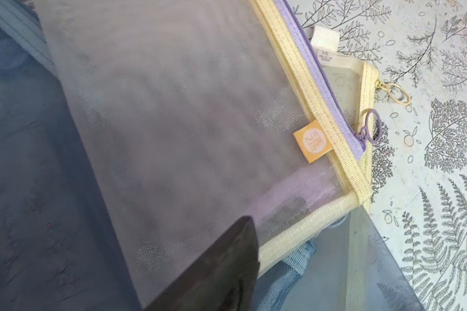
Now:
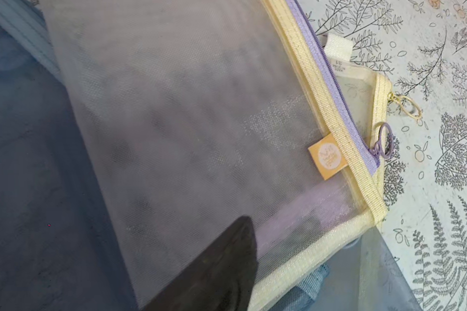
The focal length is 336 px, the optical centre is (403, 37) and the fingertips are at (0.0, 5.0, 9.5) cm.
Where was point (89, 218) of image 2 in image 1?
[87, 203]
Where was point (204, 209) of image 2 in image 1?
[194, 191]
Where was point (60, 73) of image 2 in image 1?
[55, 70]
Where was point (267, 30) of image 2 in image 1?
[252, 24]
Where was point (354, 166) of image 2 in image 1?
[339, 150]
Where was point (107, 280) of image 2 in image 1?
[105, 258]
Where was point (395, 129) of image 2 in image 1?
[384, 115]
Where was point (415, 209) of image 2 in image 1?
[405, 191]
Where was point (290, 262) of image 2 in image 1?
[276, 238]
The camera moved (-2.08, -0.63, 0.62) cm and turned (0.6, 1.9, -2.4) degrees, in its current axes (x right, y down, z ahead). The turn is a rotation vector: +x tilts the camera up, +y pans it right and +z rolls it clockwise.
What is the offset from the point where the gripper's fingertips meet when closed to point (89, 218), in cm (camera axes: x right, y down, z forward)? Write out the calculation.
Same point in image 1: (87, 203)
Lens distortion: small
Corrected for the turn = (87, 203) rotated by (-0.6, -1.9, 2.4) degrees = (56, 199)
Shift in x = 56 - 89 = -33 px
Pixels from centre = 56 - 403 = -347 px
Depth = (focal length * move right - pixels from centre * move ahead) / shift = (336 * (-2.08) - (-347) * 0.62) / (-33) = (-698.88 - (-215.14)) / (-33) = -483.74 / (-33) = 14.7 cm
Right of the camera: about -13.8 cm
Down from the camera: about 7.4 cm
Offset = (right, down, depth) - fingertips = (-13.8, 7.4, 14.7) - (0.0, 5.0, 9.5) = (-13.8, 2.4, 5.2) cm
Between the fingers? no
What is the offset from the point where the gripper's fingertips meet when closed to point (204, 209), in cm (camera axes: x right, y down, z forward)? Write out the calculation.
Same point in image 1: (194, 191)
Lens distortion: small
Corrected for the turn = (194, 191) rotated by (-0.6, -1.9, 2.4) degrees = (171, 189)
Shift in x = 171 - 204 = -33 px
Pixels from centre = 171 - 403 = -232 px
Depth = (focal length * move right - pixels from centre * move ahead) / shift = (336 * (-2.08) - (-232) * 0.62) / (-33) = (-698.88 - (-143.84)) / (-33) = -555.04 / (-33) = 16.8 cm
Right of the camera: about -10.0 cm
Down from the camera: about 8.0 cm
Offset = (right, down, depth) - fingertips = (-10.0, 8.0, 16.8) - (0.0, 5.0, 9.5) = (-10.0, 3.0, 7.3) cm
Between the fingers? no
